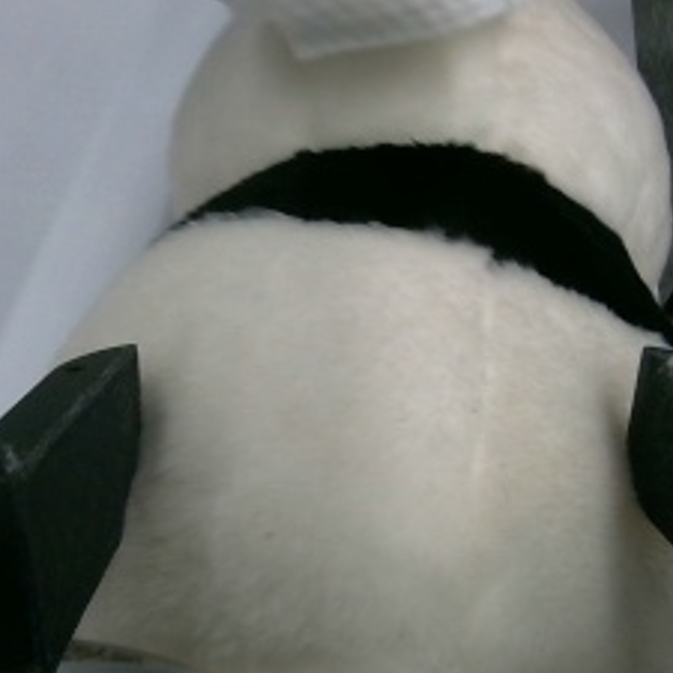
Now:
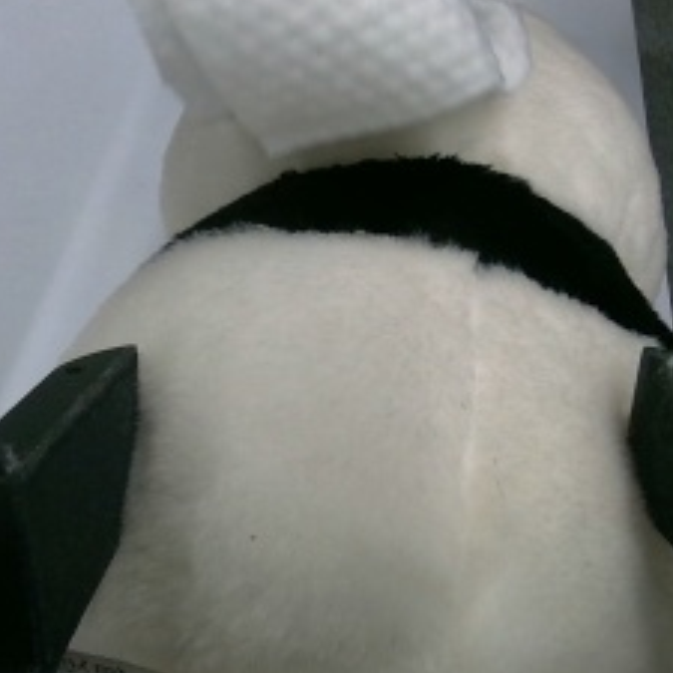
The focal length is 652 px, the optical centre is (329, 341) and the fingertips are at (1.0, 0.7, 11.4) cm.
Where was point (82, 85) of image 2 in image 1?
[78, 36]
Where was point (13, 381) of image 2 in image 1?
out of view
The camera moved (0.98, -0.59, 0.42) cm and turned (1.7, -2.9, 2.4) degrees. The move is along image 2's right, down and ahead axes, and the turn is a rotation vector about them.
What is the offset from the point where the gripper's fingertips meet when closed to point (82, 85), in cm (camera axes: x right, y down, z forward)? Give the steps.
In image 1: (78, 36)
Lens distortion: small
Corrected for the turn = (78, 36) rotated by (-1.7, 2.9, -2.4) degrees = (106, 74)
Shift in x = 106 - 82 = 24 px
Pixels from centre = 106 - 329 = -223 px
Depth = (focal length * move right - pixels from centre * move ahead) / shift = (652 * 0.98 - (-223) * 0.42) / 24 = (638.96 - (-93.66)) / 24 = 732.62 / 24 = 30.5 cm
Right of the camera: about -11.7 cm
Down from the camera: about -12.1 cm
From the fingertips = (right, down, depth) - fingertips = (-11.7, -12.1, 30.5) - (1.0, 0.7, 11.4) = (-12.7, -12.8, 19.1) cm
Between the fingers? no
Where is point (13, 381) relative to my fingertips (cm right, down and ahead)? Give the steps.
In image 1: out of view, so can't triangulate
Depth by eye: about 23.0 cm
Right of the camera = (x - centre x) * depth / focal length = (13 - 329) * 23.0 / 652 = -11.1 cm
Down from the camera = (y - centre y) * depth / focal length = (381 - 341) * 23.0 / 652 = 1.4 cm
From the fingertips = (right, down, depth) - fingertips = (-11.1, 1.4, 23.0) - (1.0, 0.7, 11.4) = (-12.1, 0.7, 11.6) cm
Between the fingers? no
